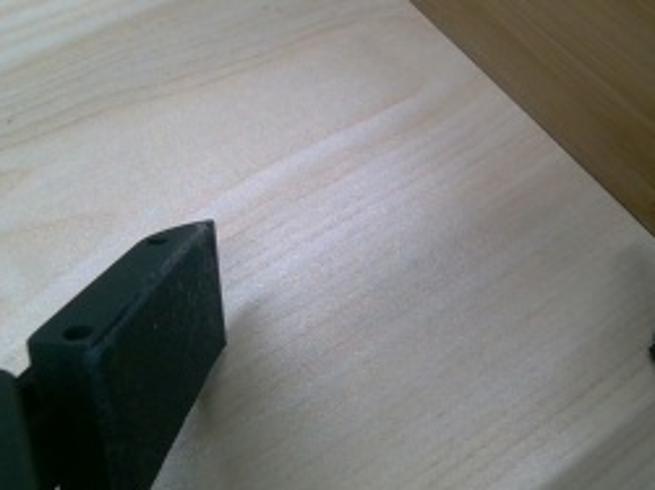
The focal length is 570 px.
### The spot at <306, 436> and the spot at <471, 118>: distance?
[a] 42 millimetres [b] 98 millimetres [c] 65 millimetres
[b]

### Along the viewing direction, how far away is the spot at <199, 475>?
[a] 107 millimetres [b] 214 millimetres
[a]

### In three-dimensional space, how far apart are the spot at <377, 201> and the spot at <3, 14>?
[a] 141 millimetres [b] 239 millimetres [c] 83 millimetres [d] 49 millimetres
[a]

### With the spot at <471, 118> as zero, what's the depth of the spot at <249, 6>?
[a] 119 millimetres [b] 26 millimetres [c] 56 millimetres
[b]

### In this picture, how far from the camera is the spot at <3, 14>?
[a] 51 millimetres [b] 100 millimetres [c] 195 millimetres [d] 26 millimetres
[c]

### Say the depth of the spot at <476, 420>.
[a] 126 millimetres [b] 242 millimetres
[a]

### Can you measure the spot at <199, 475> to the spot at <476, 420>?
[a] 125 millimetres [b] 60 millimetres
[b]

### Which has the larger depth value, the spot at <306, 436> or the spot at <377, 201>?
[a] the spot at <306, 436> [b] the spot at <377, 201>
[b]

